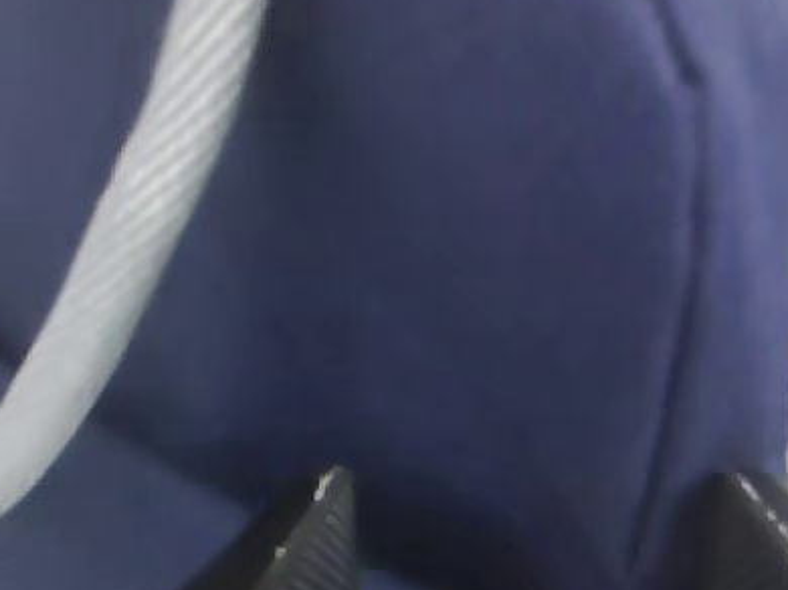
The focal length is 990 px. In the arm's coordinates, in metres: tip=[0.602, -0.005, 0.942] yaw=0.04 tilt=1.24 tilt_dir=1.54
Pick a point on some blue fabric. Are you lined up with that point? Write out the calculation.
Blue fabric: pixel (487, 261)
Spot straight below the gripper: (536, 539)
Error right in the image: about -0.013 m
Error up in the image: about 0.013 m
Image right, in the arm's axes = (cos(yaw), sin(yaw)) = (cos(0.04), sin(0.04)) = (0.999, 0.040)
Image up, in the arm's axes = (-sin(yaw), cos(yaw)) = (-0.040, 0.999)
Move = error right * image right + error up * image up = -0.013 * (0.999, 0.040) + 0.013 * (-0.040, 0.999) = (-0.014, 0.012) m
Goal = tip + move = (0.602, -0.005) + (-0.014, 0.012) = (0.588, 0.007) m
Length of the move = sqrt((-0.014)^2 + 0.012^2) = 0.018 m
Lined up (within 0.02 m)? 0.018 < 0.02, so yes
